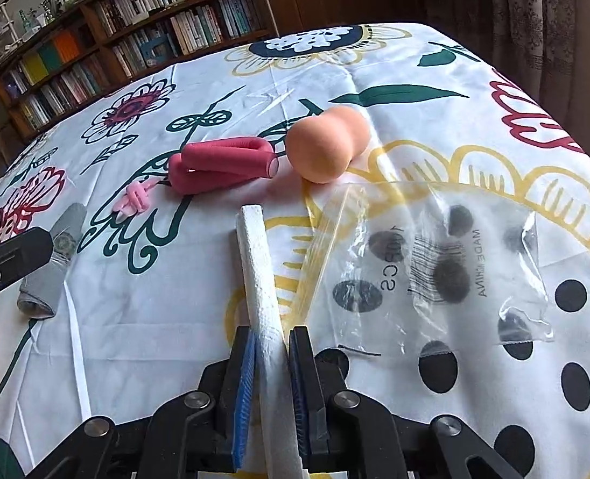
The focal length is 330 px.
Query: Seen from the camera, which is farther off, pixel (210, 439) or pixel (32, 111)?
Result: pixel (32, 111)
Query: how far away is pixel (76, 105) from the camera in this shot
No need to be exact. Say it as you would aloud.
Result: one thousand four hundred fifty-nine millimetres
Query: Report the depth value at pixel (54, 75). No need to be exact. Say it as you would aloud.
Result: one thousand two hundred ninety millimetres
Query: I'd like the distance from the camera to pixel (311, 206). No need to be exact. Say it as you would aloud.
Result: one hundred seventy-nine millimetres
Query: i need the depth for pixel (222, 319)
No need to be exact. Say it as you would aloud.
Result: one hundred forty-five millimetres
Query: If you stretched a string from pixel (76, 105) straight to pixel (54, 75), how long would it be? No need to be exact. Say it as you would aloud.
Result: two hundred thirty-nine millimetres
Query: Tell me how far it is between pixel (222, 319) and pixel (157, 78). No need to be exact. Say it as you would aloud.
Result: four hundred forty-one millimetres
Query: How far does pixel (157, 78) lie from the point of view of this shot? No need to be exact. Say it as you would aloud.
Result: four hundred thirty-four millimetres
